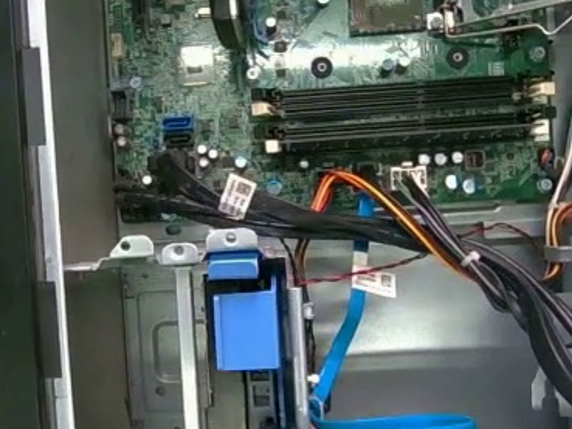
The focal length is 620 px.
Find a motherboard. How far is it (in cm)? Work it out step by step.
Location: (307, 25)
Edges: (109, 41), (549, 41)
Apparent span = 549 − 109 = 440 px
True span ≈ 24.5 cm
Depth = focal length × true span / apparent span = 620 × 24.5 / 440 = 34.5 cm
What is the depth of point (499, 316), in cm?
36.0
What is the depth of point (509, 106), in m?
0.335
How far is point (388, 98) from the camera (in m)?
0.336
